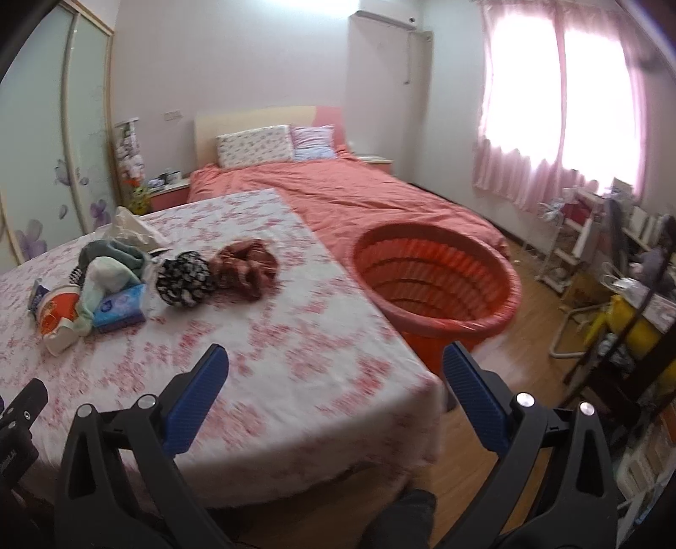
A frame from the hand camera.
### Range to point x=226, y=175? Round it. Write numbers in words.
one hundred eighty-seven centimetres

### Assess if the red basket at x=440, y=274 is at a larger distance from the camera than point x=329, y=213. Return a boolean.
false

### Distance from point x=263, y=118 to the red basket at x=440, y=274? Round it. Write numbers in words.
two hundred thirty-four centimetres

### Let me know the depth of point x=263, y=118. Round it. Write numbers in words.
two hundred six centimetres

### distance point x=226, y=175 and point x=329, y=213
Round it. Write numbers in words.
one hundred twenty-three centimetres

### Quick one: point x=440, y=86 or point x=211, y=446, which is farther out from the camera?
point x=440, y=86

### Could you estimate how far point x=203, y=274 is from the camera? Round it. Write numbers in words.
twenty-six centimetres

### From where this photo was taken, how far away is point x=491, y=222? Round it. Write numbers in words.
two hundred thirty-six centimetres

